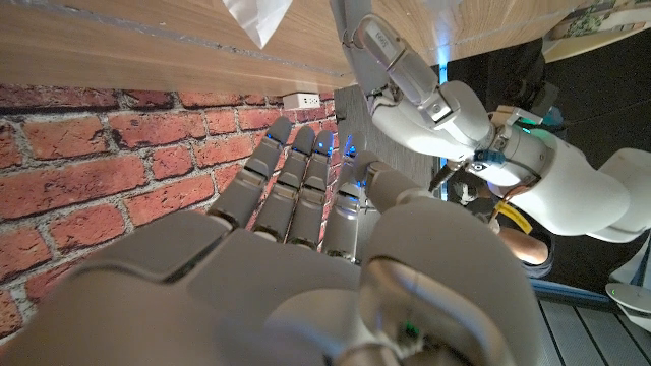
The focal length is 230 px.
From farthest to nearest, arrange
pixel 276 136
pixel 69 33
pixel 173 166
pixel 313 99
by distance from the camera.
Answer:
pixel 313 99 → pixel 173 166 → pixel 69 33 → pixel 276 136

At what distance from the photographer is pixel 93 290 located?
0.049 m

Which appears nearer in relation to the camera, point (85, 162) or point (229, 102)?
point (85, 162)

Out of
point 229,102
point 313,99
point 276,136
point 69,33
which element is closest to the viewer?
point 276,136

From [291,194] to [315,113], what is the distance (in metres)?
0.963

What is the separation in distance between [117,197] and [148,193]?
0.157 feet

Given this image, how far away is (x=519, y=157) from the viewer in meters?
0.234

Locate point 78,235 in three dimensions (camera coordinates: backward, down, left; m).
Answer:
(-0.377, 0.069, 0.418)

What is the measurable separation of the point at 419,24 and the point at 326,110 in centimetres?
75.2

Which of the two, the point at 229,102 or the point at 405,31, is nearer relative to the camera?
the point at 405,31

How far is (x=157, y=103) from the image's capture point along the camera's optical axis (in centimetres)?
47.8

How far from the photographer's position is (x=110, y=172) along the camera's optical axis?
0.412 m

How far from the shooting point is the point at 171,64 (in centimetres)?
34.8

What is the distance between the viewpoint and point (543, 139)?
23.8 centimetres

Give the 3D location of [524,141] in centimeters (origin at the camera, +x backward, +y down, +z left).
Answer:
(-23.1, -4.6, -19.9)

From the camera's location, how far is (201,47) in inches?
11.98

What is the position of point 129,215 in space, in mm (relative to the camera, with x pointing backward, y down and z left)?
(-435, 43, 384)

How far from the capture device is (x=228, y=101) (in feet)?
2.067

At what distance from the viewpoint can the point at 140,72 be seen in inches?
14.25

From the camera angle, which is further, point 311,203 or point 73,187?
point 73,187

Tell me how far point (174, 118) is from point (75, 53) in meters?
0.245

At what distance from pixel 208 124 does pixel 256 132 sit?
0.530 feet

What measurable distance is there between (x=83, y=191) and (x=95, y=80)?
171mm
